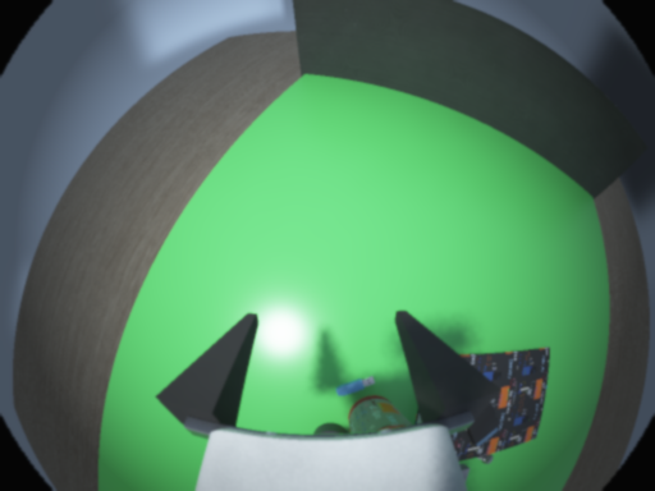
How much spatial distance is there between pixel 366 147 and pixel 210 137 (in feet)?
6.215

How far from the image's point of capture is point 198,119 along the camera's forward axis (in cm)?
181.7

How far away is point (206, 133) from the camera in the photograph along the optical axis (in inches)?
66.89

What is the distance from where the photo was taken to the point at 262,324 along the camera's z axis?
9.38 inches

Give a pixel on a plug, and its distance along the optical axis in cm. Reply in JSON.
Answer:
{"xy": [355, 386], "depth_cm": 19.9}

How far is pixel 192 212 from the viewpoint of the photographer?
300 mm

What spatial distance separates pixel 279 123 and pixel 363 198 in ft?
0.729

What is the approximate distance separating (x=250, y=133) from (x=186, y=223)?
0.641 ft

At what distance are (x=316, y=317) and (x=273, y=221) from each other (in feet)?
0.435

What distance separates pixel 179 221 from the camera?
295mm

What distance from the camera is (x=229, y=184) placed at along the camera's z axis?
0.317 metres

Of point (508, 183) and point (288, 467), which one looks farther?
point (508, 183)

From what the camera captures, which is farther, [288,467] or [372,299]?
[372,299]

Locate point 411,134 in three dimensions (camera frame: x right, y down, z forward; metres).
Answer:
(0.147, -0.194, 0.350)

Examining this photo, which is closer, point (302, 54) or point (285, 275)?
point (285, 275)

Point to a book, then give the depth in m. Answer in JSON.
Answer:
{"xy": [512, 402], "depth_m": 0.163}

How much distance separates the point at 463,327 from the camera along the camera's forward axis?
0.226m

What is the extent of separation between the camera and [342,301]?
0.246m

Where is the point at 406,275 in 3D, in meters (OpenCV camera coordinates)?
(0.092, 0.035, 0.255)
